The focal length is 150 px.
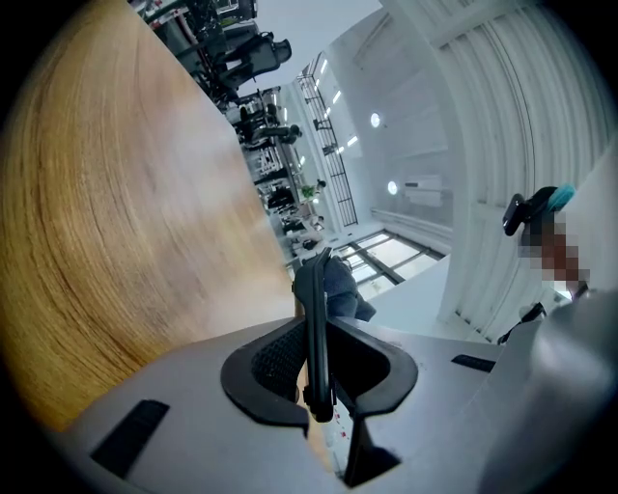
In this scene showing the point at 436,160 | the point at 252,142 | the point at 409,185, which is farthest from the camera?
the point at 409,185

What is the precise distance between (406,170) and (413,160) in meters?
0.527

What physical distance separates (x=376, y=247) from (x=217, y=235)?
19.239 ft

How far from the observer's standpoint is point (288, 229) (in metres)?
5.754

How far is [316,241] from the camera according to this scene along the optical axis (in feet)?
18.770

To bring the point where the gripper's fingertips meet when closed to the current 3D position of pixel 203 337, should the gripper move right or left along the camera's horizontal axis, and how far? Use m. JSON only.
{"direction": "left", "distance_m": 0.139}

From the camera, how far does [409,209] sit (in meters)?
5.275

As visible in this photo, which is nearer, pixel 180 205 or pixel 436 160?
pixel 180 205

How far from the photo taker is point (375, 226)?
6521 mm

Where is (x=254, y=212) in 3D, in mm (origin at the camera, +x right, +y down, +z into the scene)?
(-249, -139, 590)

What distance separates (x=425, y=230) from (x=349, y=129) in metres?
5.550

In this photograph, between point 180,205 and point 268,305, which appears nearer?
point 180,205

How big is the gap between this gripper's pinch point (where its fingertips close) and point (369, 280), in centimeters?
445.0

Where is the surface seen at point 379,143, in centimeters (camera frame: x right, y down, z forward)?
(290.4, -449.0, 531.7)

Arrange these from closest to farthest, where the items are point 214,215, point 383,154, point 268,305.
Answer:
point 214,215
point 268,305
point 383,154

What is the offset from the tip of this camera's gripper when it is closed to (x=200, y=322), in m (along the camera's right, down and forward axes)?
(-0.145, 0.041, 0.029)

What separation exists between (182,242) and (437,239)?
575.8 cm

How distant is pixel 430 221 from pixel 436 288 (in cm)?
307.0

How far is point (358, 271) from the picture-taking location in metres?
4.569

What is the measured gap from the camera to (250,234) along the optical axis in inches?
17.71

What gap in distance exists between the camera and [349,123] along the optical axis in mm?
5542

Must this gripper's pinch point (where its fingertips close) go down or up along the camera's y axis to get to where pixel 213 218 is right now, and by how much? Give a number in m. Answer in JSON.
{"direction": "up", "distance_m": 0.107}

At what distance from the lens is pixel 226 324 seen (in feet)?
0.604

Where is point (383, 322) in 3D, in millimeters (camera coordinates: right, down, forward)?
(1368, 1501, 2457)

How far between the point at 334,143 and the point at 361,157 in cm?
148.1

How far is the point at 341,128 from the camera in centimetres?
564.7
